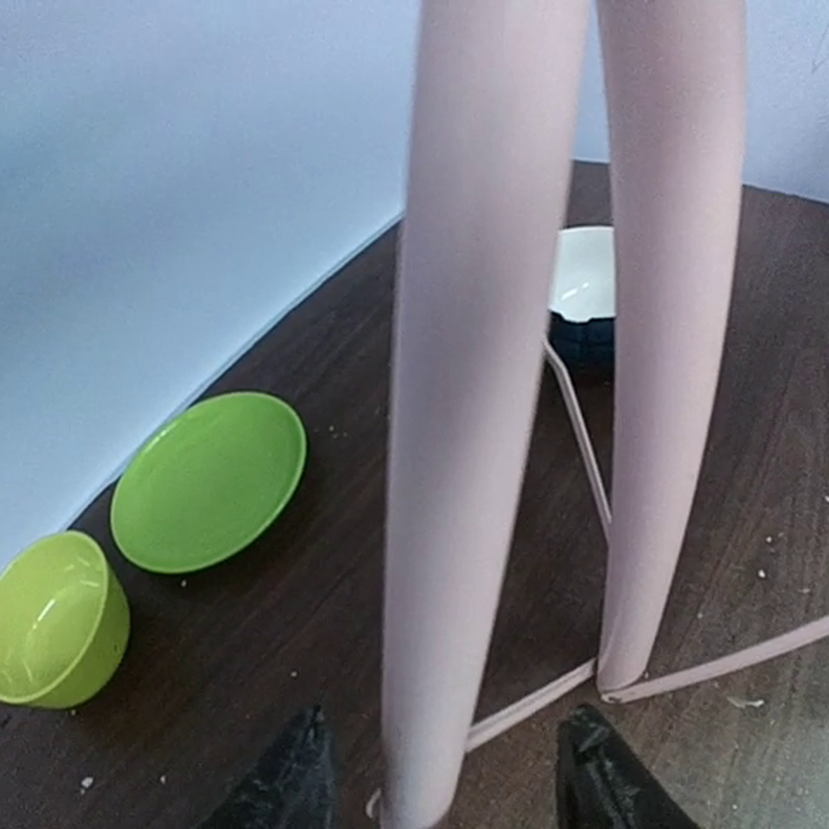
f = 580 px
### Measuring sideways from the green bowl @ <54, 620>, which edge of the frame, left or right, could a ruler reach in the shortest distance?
Left.

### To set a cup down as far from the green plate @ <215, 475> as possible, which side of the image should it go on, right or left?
Right.

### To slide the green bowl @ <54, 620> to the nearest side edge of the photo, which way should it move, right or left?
Left.

